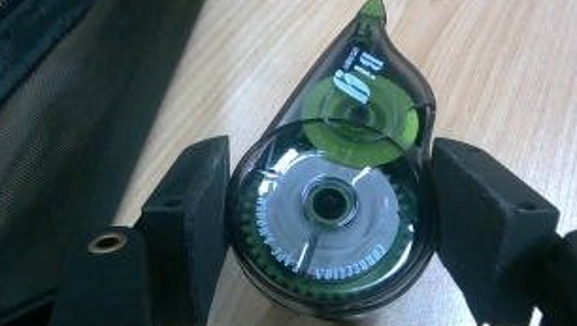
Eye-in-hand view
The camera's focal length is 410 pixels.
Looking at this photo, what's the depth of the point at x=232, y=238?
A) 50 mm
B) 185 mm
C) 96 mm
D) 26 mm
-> C)
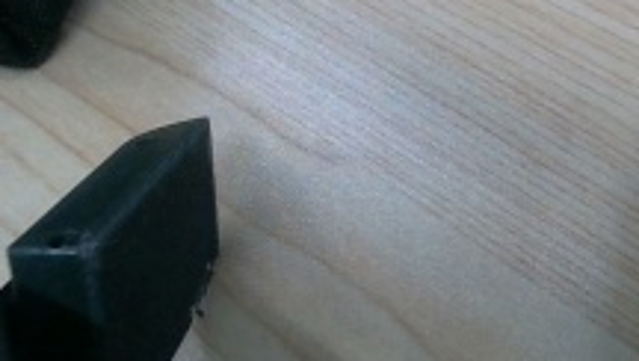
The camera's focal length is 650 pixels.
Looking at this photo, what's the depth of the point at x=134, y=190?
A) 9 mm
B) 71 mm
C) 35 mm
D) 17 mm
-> B)
